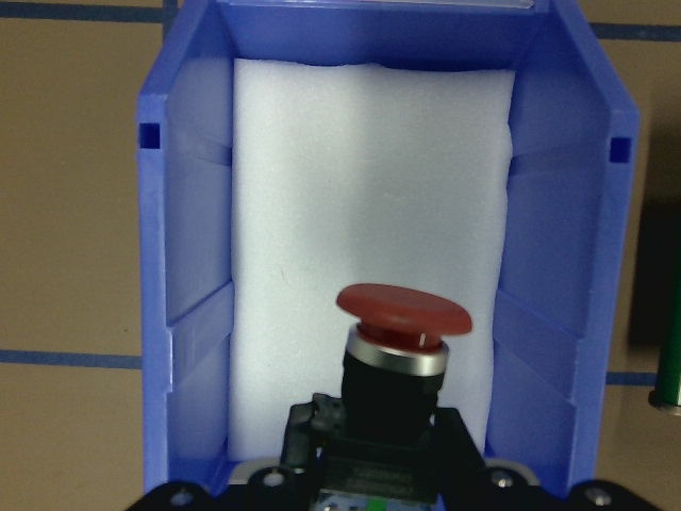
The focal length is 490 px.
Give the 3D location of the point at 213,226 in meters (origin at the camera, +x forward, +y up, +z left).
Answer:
(0.274, 0.017, 0.072)

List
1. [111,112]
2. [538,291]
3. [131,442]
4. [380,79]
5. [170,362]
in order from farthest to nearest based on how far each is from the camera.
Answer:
[131,442], [111,112], [380,79], [538,291], [170,362]

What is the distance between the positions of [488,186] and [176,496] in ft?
0.845

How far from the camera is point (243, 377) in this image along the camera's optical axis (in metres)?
0.322

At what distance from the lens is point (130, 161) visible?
33.4 cm

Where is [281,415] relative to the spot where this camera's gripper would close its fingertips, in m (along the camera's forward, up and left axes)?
(0.165, -0.047, 0.053)

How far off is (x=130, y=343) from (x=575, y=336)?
287 millimetres

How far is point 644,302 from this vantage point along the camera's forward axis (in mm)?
349

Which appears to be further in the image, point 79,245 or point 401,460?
point 79,245

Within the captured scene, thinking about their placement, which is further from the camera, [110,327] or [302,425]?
[110,327]

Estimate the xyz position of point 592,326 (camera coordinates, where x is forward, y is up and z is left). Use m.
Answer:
(0.209, -0.029, -0.106)

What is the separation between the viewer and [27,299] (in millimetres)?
346

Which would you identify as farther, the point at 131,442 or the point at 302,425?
the point at 131,442

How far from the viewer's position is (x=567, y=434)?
22.1 cm

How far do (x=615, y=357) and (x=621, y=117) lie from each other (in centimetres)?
22.0

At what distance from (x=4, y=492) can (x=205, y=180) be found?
0.301 metres

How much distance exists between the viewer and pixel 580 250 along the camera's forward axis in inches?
8.54

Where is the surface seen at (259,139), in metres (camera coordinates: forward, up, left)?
(0.303, 0.072, 0.052)

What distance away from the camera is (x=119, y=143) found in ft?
1.091

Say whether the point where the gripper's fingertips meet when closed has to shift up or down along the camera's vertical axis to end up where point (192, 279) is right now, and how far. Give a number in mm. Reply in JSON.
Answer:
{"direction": "up", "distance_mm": 47}

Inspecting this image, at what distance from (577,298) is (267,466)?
16.2cm

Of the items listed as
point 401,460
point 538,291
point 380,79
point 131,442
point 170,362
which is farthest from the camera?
point 131,442

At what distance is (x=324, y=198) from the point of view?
30.7cm

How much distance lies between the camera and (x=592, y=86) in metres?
0.213

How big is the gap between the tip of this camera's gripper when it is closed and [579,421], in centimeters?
10.7

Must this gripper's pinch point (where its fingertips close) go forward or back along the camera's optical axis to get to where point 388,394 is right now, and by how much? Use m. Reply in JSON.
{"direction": "back", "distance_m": 0.026}

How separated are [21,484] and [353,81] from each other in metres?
0.375
